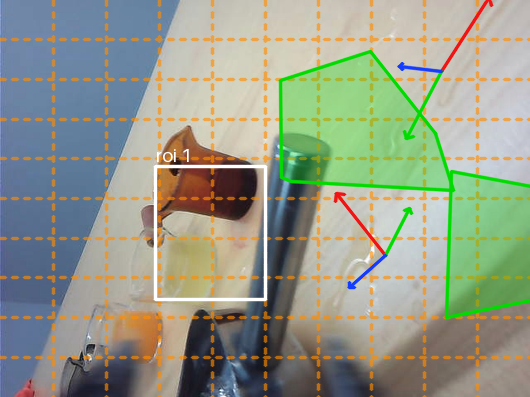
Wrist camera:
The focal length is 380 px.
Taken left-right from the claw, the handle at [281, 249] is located 1.2 centimeters to the right.
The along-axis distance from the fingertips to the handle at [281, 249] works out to 4.0 centimeters.
